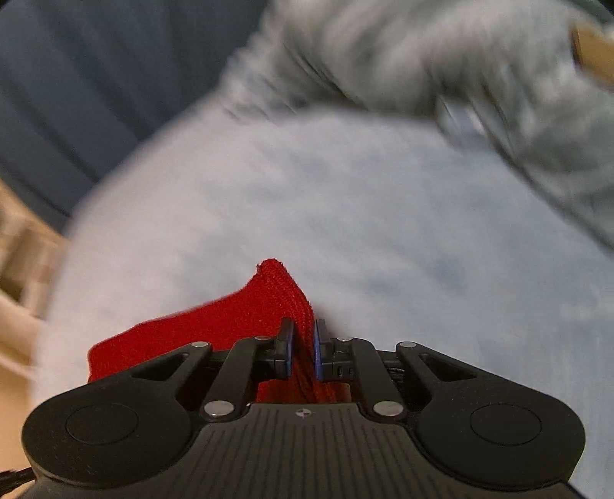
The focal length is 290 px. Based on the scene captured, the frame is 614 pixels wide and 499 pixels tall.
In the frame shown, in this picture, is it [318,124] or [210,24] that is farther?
[210,24]

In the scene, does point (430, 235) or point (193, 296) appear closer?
point (430, 235)

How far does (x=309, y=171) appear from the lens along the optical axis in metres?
0.41

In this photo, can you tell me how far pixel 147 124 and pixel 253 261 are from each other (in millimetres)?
999

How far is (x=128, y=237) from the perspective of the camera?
1.938 feet

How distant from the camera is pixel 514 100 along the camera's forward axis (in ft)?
0.65

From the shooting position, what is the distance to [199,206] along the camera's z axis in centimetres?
49.7

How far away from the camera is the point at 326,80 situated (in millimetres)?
462

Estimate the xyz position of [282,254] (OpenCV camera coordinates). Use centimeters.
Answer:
(-2.6, -0.3, 33.2)

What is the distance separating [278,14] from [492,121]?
1.221ft

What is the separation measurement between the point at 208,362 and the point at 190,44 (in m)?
1.17

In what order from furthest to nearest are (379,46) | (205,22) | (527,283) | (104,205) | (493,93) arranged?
(104,205) > (205,22) > (379,46) > (493,93) > (527,283)

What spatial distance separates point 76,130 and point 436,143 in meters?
1.23

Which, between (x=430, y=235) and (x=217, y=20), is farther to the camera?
(x=217, y=20)

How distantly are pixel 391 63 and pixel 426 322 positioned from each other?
324 mm

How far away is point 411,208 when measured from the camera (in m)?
0.29

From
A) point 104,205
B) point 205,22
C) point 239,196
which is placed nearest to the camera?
point 239,196

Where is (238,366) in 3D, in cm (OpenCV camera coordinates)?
(-1.9, 3.1, 7.7)

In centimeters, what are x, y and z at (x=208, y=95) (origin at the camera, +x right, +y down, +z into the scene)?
(-38.9, -65.0, 97.7)

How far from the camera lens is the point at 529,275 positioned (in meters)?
0.19

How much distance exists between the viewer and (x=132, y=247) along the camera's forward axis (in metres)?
0.55

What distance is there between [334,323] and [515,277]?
6.67 inches

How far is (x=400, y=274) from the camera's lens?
252mm
